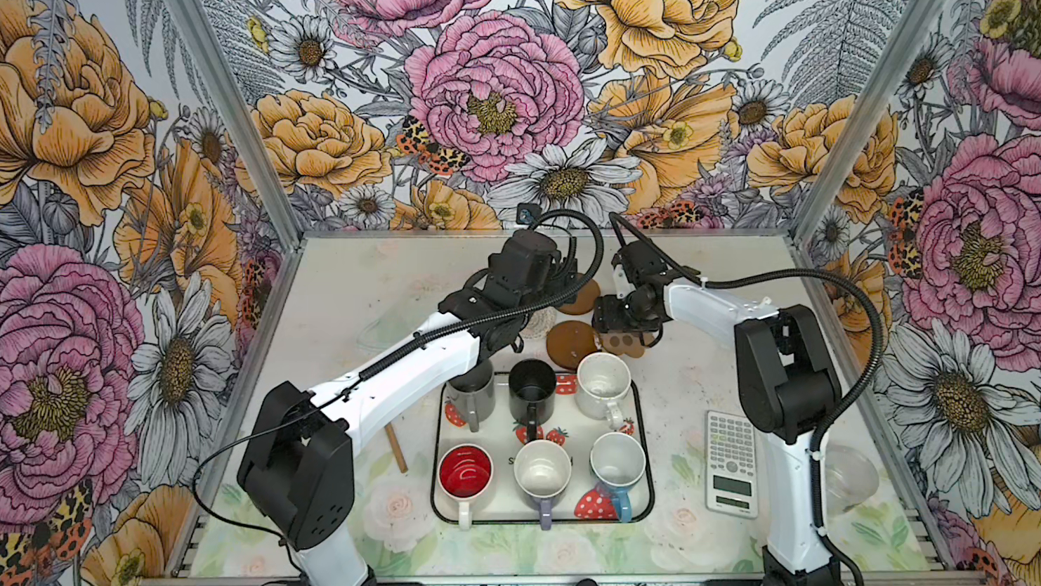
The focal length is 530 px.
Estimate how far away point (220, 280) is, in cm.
98.8
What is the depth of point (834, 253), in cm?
117.0
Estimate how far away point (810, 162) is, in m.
1.148
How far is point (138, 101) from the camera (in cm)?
78.6
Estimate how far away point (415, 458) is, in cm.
90.2
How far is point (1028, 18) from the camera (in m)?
0.721
